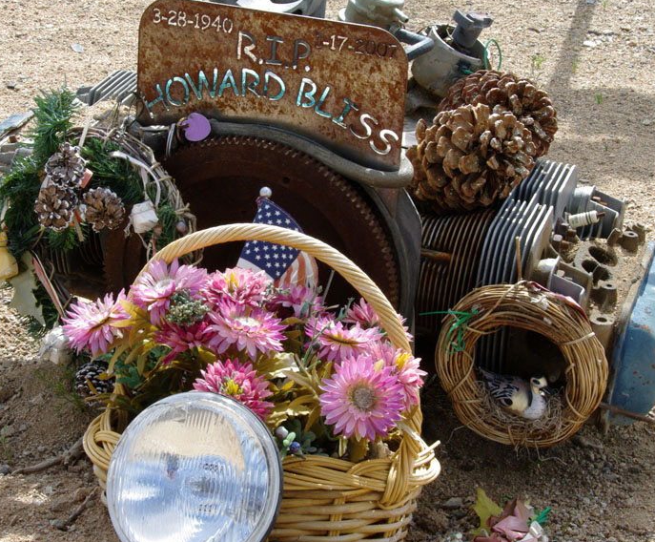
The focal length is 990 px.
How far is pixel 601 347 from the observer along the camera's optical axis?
114 inches

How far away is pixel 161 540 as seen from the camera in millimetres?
2254

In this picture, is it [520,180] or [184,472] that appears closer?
[184,472]

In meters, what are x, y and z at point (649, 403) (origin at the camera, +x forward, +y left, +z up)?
(3.05, -0.97, -0.40)

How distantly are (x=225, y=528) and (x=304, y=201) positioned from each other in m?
1.11

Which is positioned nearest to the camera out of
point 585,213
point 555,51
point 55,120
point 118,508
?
point 118,508

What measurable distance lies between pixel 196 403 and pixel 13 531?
713 millimetres

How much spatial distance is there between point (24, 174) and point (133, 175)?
0.34m

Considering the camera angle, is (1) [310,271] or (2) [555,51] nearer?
(1) [310,271]

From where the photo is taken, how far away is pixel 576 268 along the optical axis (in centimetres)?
320

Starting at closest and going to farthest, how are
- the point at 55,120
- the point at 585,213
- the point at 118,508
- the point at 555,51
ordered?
1. the point at 118,508
2. the point at 55,120
3. the point at 585,213
4. the point at 555,51

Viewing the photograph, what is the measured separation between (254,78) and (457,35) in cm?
128

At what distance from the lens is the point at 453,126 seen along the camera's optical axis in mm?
3247

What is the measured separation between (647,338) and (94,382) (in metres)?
1.64

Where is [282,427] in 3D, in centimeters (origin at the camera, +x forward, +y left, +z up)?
(250, 11, -39)

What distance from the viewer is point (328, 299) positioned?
313cm

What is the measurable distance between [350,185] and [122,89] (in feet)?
3.53

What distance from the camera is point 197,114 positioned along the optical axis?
10.0 ft

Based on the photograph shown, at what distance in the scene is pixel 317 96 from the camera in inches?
118

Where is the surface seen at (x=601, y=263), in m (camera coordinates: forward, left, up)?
(3.38, -0.92, 0.02)

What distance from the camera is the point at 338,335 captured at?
252cm

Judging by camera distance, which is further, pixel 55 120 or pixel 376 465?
pixel 55 120

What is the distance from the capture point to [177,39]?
3.09 metres
